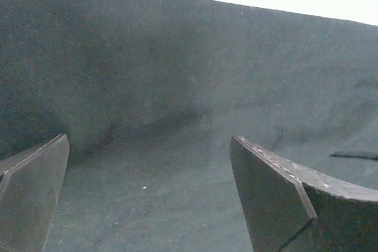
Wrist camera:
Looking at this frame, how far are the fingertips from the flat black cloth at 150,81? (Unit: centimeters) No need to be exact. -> Approximately 3 centimeters
